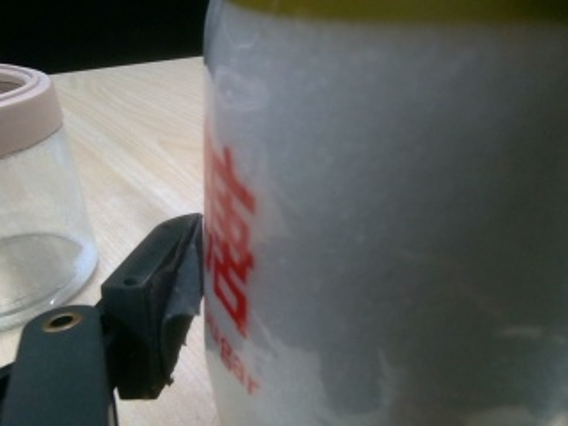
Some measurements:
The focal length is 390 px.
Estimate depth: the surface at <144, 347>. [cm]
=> 6.5 cm
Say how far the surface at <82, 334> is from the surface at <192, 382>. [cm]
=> 9.9 cm
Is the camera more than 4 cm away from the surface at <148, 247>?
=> Yes
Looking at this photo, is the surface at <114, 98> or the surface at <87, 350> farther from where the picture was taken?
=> The surface at <114, 98>
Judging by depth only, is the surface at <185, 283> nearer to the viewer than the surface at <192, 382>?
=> Yes
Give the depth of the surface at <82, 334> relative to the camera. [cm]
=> 6.1 cm
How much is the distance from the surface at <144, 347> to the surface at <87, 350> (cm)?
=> 1.0 cm
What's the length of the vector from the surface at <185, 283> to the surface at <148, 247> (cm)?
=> 1.1 cm
